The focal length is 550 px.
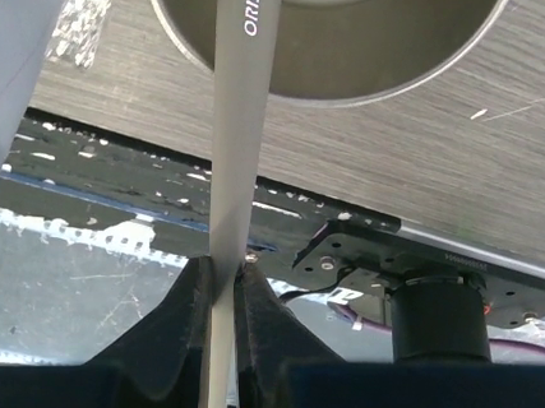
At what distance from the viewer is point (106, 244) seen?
15.75 inches

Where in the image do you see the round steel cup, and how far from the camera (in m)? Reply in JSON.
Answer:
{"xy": [457, 8], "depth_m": 0.137}

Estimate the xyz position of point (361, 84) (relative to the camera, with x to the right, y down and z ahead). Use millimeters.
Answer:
(23, -31, 144)

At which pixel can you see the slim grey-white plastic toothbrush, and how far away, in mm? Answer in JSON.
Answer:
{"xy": [246, 65], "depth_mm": 104}

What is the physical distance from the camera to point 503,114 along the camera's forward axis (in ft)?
0.888

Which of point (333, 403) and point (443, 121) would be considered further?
point (443, 121)

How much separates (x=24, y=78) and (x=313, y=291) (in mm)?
356

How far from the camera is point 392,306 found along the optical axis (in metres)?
0.392

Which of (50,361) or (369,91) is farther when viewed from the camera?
(50,361)

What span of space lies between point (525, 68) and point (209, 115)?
0.147 meters

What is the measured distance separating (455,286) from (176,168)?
201mm

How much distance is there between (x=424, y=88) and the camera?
0.259m

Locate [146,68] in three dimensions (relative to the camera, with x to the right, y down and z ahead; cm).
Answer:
(-6.0, -6.4, 25.6)

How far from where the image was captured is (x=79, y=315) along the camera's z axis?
52.8 centimetres

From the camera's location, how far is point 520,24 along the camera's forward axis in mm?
227

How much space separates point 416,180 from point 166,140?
5.61 inches

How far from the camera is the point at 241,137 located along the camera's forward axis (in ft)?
0.357

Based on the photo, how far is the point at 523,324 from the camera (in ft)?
1.514

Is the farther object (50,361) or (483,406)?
(50,361)
